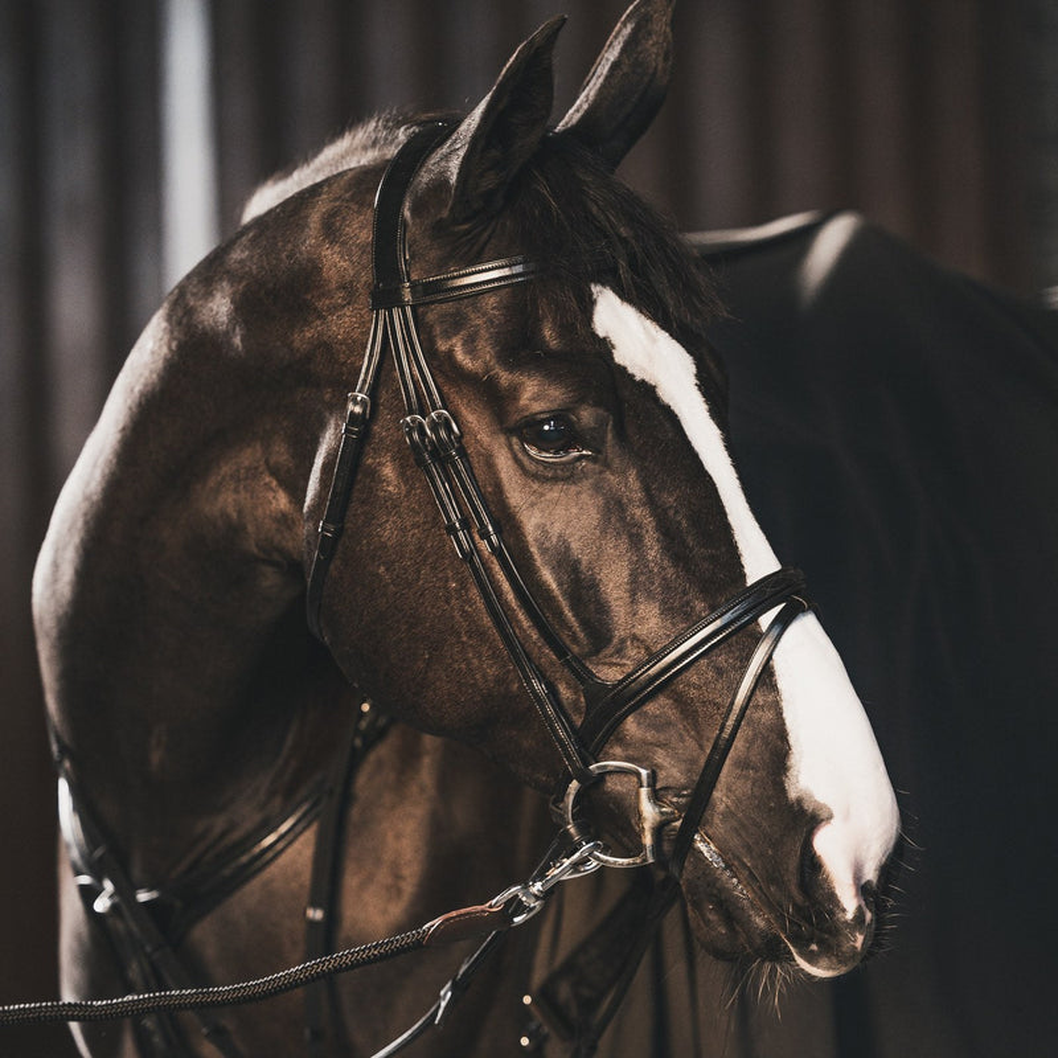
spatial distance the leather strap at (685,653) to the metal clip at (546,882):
0.19 m.
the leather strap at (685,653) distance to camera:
1.04 m.
